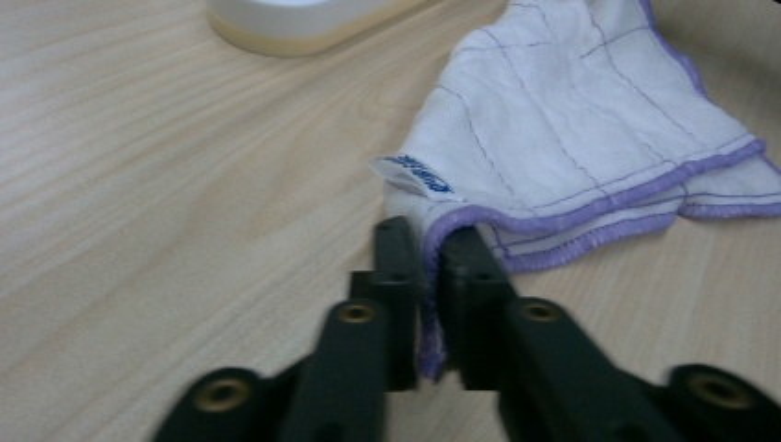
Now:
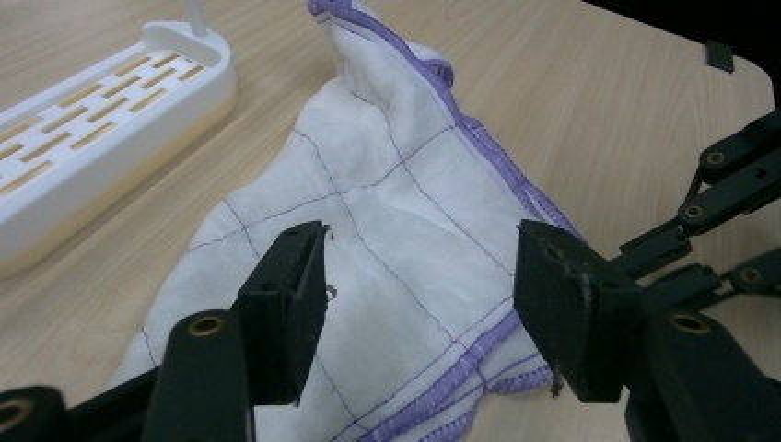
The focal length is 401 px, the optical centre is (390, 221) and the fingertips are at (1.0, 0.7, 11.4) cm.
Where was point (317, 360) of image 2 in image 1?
[559, 147]
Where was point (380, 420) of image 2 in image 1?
[617, 191]
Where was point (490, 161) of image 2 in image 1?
[677, 59]
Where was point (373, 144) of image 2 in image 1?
[581, 24]
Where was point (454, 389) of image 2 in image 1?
[670, 187]
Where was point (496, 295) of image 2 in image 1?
[692, 147]
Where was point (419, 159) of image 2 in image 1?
[618, 45]
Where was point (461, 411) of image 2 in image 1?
[669, 209]
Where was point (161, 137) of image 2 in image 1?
out of view
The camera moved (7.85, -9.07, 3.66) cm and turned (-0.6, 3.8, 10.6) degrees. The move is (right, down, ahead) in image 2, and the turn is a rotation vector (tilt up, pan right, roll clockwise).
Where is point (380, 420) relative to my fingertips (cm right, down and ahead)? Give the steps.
Same point in image 1: (617, 191)
Lens distortion: small
With the camera's turn undone = (617, 191) rotated by (0.6, -3.8, -10.6) degrees = (574, 150)
Shift in y = 150 − 420 = -270 px
Pixels from centre = 150 − 221 = -71 px
Depth = (focal length × move down − pixels from centre × move ahead) ÷ shift = (401 × (-9.07) − (-71) × 3.66) ÷ (-270) = (-3637.07 − (-259.86)) ÷ (-270) = -3377.21 ÷ (-270) = 12.5 cm
Right of the camera = (x − centre x) × depth ÷ focal length = (380 − 390) × 12.5 ÷ 401 = -0.3 cm
Down from the camera = (y − centre y) × depth ÷ focal length = (420 − 221) × 12.5 ÷ 401 = 6.2 cm
From the fingertips = (right, down, depth) − fingertips = (-0.3, 6.2, 12.5) − (1.0, 0.7, 11.4) = (-1.3, 5.5, 1.1) cm
Between the fingers? no
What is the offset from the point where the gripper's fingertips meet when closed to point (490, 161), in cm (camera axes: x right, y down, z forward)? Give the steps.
Same point in image 1: (677, 59)
Lens distortion: small
With the camera's turn undone = (677, 59) rotated by (0.6, -3.8, -10.6) degrees = (607, 15)
Shift in y = 15 − 161 = -146 px
Pixels from centre = 15 − 221 = -206 px
Depth = (focal length × move down − pixels from centre × move ahead) ÷ shift = (401 × (-9.07) − (-206) × 3.66) ÷ (-146) = (-3637.07 − (-753.96)) ÷ (-146) = -2883.11 ÷ (-146) = 19.7 cm
Right of the camera = (x − centre x) × depth ÷ focal length = (490 − 390) × 19.7 ÷ 401 = 4.9 cm
Down from the camera = (y − centre y) × depth ÷ focal length = (161 − 221) × 19.7 ÷ 401 = -2.9 cm
From the fingertips = (right, down, depth) − fingertips = (4.9, -2.9, 19.7) − (1.0, 0.7, 11.4) = (3.9, -3.6, 8.3) cm
Between the fingers? no
